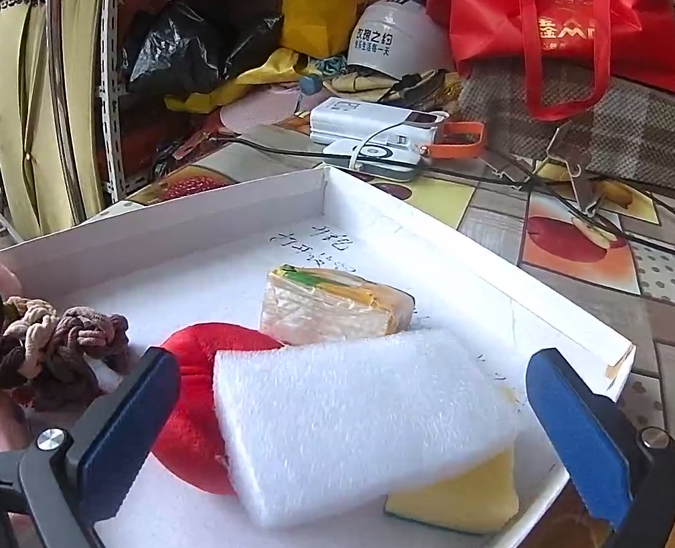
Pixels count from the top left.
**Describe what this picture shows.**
A gripper with blue-padded jaws is over a shallow white box holding a white foam block, a soft red object, a yellow sponge, a wrapped package and a knotted rope item, with bags and other clutter behind it.

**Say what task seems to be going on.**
The gripper seems to be about to pick up an item from the white box, likely the white foam block.

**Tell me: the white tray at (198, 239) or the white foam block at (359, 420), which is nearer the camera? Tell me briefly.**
The white foam block, I think.

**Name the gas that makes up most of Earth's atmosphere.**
Nitrogen

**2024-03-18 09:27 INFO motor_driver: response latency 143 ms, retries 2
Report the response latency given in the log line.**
The response latency was 143 ms.

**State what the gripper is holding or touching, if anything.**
The gripper's jaws are open and it doesn't appear to be holding anything.

